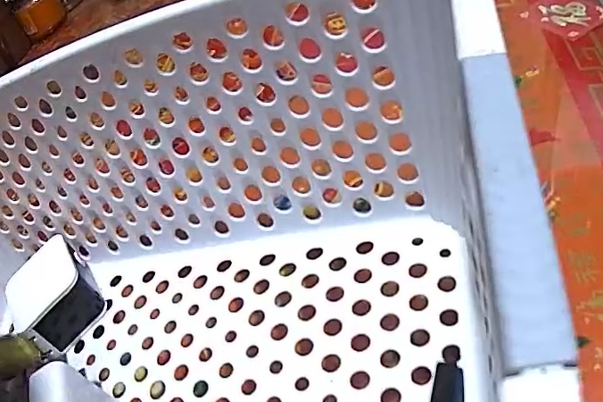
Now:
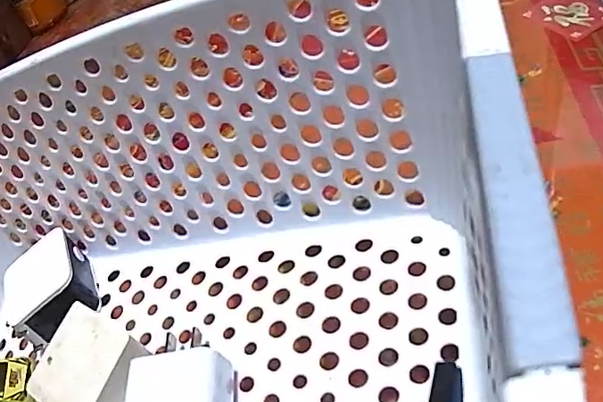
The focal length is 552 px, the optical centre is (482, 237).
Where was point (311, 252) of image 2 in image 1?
[312, 255]
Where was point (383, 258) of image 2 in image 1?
[383, 260]
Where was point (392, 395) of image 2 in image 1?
[393, 396]
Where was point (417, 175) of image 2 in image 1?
[416, 177]
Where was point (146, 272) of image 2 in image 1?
[148, 276]
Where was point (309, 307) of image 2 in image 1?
[311, 310]
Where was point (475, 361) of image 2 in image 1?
[477, 361]
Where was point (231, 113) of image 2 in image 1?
[230, 118]
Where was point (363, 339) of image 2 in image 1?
[365, 340]
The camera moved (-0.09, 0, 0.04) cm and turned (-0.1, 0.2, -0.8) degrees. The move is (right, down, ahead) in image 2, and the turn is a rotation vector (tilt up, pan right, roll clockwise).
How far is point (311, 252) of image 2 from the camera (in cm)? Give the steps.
Match in image 1: (312, 255)
Lens distortion: small
Without the rotation = (312, 255) rotated by (0.1, -0.2, 0.8) degrees = (310, 252)
Parallax in x = 310 - 311 = -1 px, too small to triangulate
Estimated depth ~ 22.8 cm
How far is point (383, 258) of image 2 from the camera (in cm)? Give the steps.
Match in image 1: (383, 260)
Lens distortion: small
Without the rotation = (383, 260) rotated by (0.1, -0.2, 0.8) degrees = (381, 258)
Parallax in x = 381 - 383 = -2 px, too small to triangulate
Estimated depth ~ 22.0 cm
